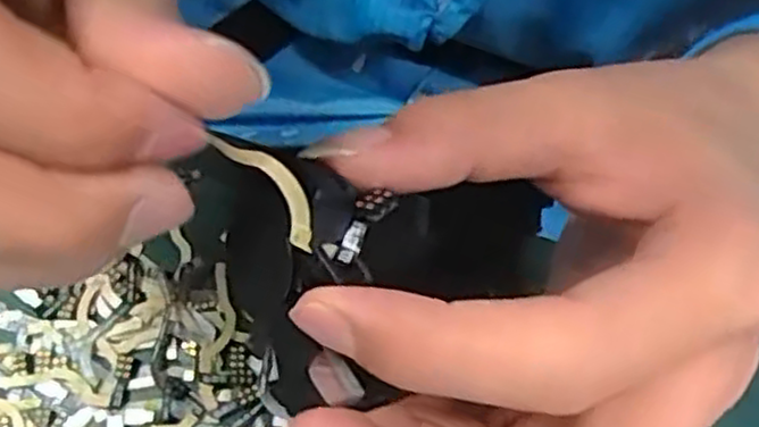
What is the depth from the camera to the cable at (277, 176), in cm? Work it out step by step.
Edges: (213, 135), (310, 253)
Real span across the view ≈ 2.7 cm
Span in pixels = √((310 − 213)² + (253 − 135)²) = 153 px
Focal length ≈ 810 px
Distance from the camera = focal length × real span / span in pixels = 810 × 2.7 / 153 = 14.3 cm
